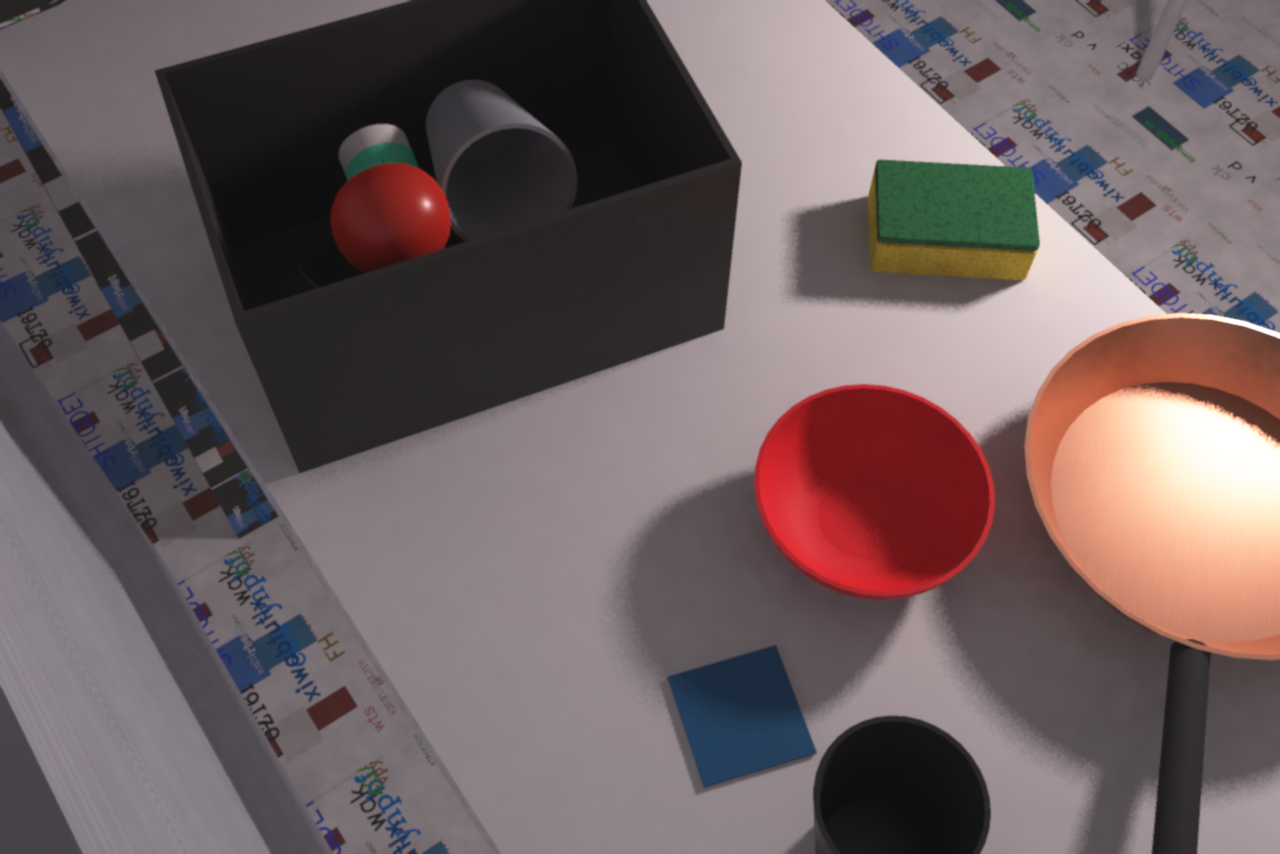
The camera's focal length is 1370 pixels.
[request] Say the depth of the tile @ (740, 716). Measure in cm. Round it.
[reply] 80 centimetres
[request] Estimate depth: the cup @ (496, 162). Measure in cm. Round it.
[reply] 93 centimetres
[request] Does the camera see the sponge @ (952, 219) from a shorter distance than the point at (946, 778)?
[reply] no
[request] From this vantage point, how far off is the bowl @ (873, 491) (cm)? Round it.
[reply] 88 centimetres
